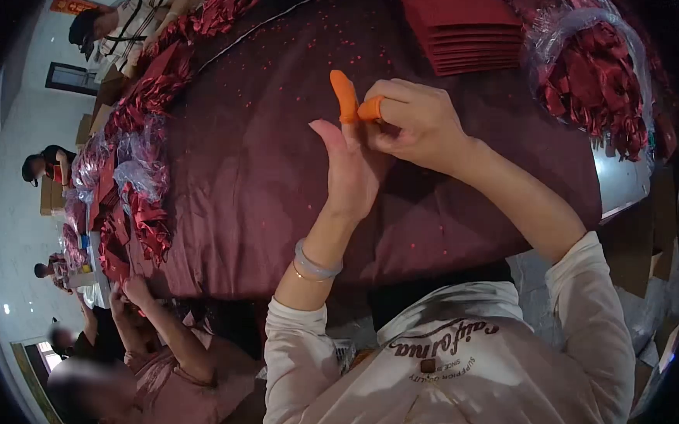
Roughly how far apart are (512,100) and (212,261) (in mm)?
593

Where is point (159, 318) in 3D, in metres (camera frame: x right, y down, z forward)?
(-0.498, 0.293, 0.468)

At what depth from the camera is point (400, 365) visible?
233 millimetres

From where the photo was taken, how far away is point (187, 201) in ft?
1.496

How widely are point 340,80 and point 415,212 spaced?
0.605 ft

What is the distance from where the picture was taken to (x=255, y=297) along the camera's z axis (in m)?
0.400

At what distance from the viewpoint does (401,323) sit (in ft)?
1.494

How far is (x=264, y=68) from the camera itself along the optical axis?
377 millimetres

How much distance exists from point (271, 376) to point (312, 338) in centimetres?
8.1

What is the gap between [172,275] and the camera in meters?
0.486

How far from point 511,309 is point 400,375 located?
275 millimetres

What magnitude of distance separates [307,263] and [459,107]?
290 mm

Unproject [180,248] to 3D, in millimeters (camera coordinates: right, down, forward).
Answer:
(-373, 82, 463)

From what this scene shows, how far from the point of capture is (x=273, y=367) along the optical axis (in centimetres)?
25.2

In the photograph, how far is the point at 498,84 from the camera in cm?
25.5

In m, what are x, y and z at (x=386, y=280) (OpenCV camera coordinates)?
(0.066, 0.096, 0.320)

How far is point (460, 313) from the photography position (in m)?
0.369
